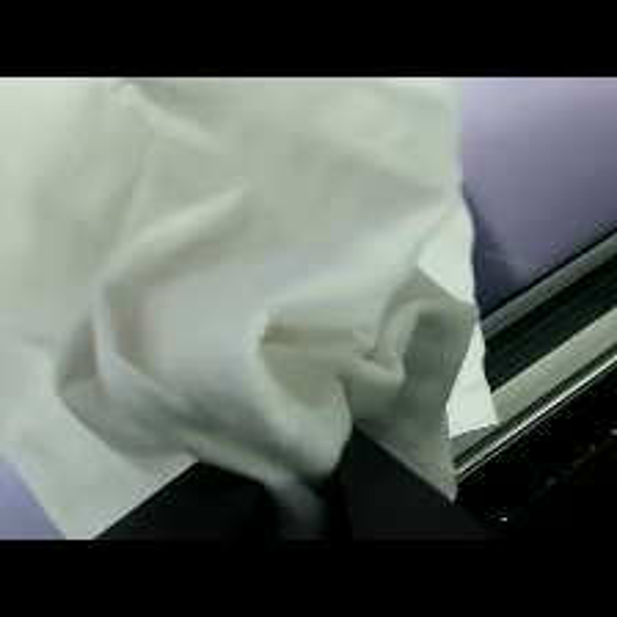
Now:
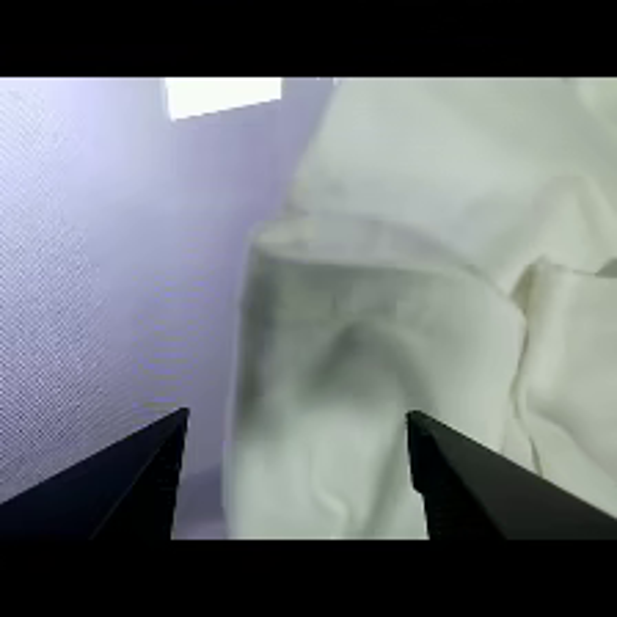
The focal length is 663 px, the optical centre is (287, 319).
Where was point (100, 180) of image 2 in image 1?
out of view
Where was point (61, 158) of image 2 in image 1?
out of view
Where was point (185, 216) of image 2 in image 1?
out of view
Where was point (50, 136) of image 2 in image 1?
out of view
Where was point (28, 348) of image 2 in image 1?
out of view
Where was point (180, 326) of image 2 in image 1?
out of view
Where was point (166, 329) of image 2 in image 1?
out of view
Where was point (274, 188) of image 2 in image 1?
out of view
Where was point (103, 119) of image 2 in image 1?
out of view
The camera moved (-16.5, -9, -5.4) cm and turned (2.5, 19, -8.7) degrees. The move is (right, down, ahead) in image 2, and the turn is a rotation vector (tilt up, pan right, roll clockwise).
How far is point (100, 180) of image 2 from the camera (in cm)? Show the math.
In image 1: out of view, so can't triangulate
Estimated depth ≈ 15.0 cm
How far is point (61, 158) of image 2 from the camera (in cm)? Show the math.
In image 1: out of view, so can't triangulate
Estimated depth ≈ 14.3 cm
